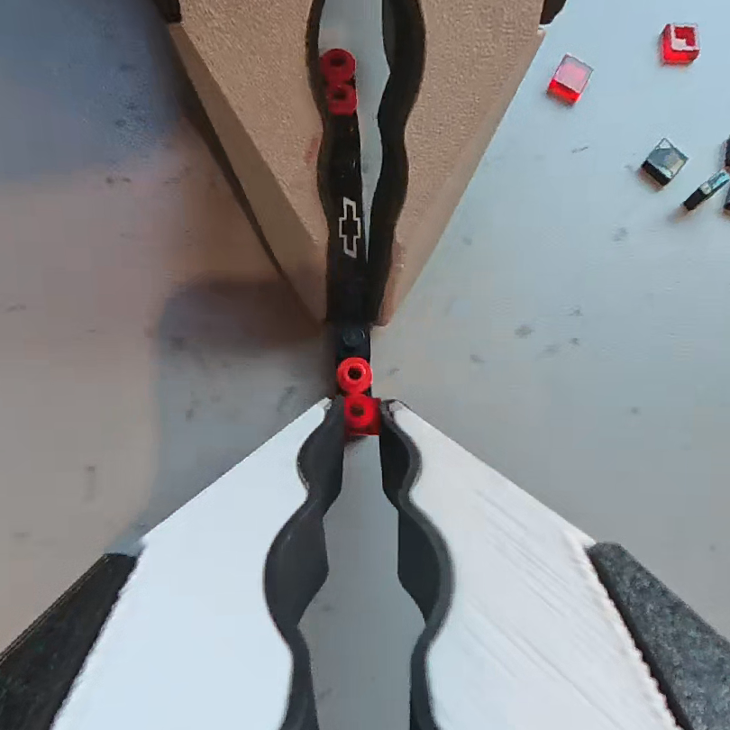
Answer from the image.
Range to pixel (277, 620)? Answer: 3.3 in
From the camera's point of view, is pixel (221, 493) or pixel (68, 562) farther away? Answer: pixel (68, 562)
What distance separates pixel (547, 253) from the camera? Answer: 7.1 in
does pixel (727, 1) sit further than 3.5 in away from the lens Answer: yes
Estimate depth: pixel (458, 497). Answer: 4.1 in
Let me check the distance from pixel (458, 497) to pixel (277, 620). Answer: 1.3 in
